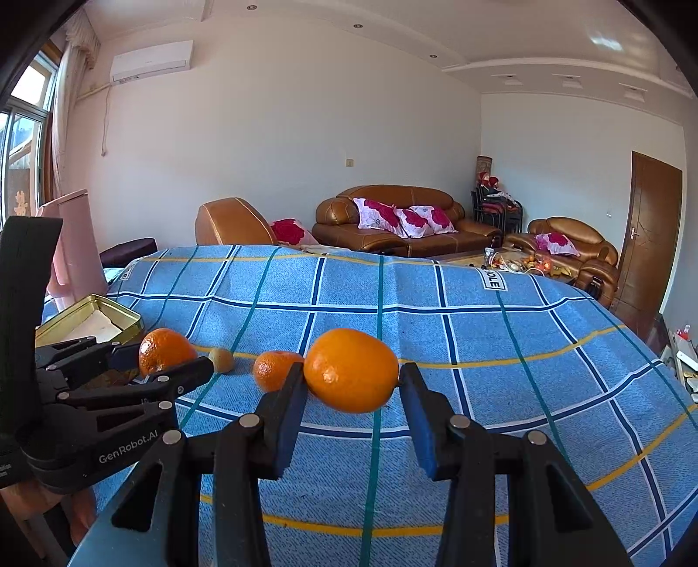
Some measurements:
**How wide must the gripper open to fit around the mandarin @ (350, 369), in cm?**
Maybe 3.8 centimeters.

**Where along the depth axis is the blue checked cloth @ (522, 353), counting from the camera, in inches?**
That's 9.4 inches.

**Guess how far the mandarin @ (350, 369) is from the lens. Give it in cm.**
Roughly 9.9 centimeters.

